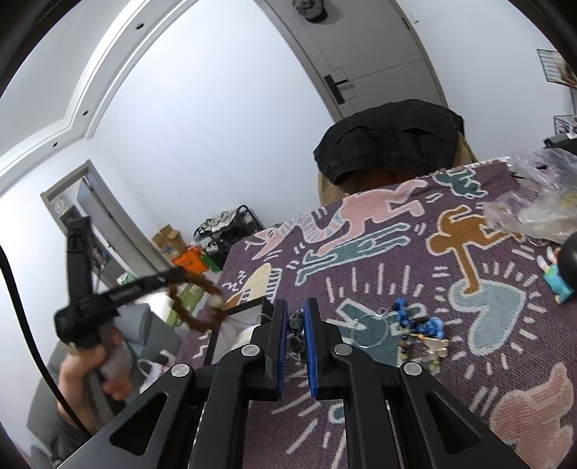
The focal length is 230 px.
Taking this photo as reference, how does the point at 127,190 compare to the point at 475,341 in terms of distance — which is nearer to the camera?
the point at 475,341

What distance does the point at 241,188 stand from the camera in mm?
1974

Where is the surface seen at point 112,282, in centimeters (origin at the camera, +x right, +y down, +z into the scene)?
(-280.6, 71.1, 275.9)

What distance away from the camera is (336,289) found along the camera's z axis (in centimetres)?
35.7

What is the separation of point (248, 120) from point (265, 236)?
4.430 feet

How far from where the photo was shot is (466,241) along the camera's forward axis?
0.275 m

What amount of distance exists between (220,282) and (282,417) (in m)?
0.403

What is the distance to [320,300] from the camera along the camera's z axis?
35.5cm

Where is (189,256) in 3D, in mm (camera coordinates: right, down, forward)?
(-1157, 240, 2478)

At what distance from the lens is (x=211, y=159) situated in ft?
6.068

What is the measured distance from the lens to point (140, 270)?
8.890 ft

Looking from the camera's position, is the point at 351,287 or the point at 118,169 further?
the point at 118,169

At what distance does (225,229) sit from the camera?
1.986m

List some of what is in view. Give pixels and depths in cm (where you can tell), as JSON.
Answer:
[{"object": "box", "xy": [237, 326], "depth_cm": 38.1}, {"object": "dark green bead strand", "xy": [295, 332]}]

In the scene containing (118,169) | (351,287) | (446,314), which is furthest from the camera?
(118,169)

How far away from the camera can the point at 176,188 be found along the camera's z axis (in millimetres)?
2093

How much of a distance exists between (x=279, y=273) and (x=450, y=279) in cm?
33.3

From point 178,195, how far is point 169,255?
834mm
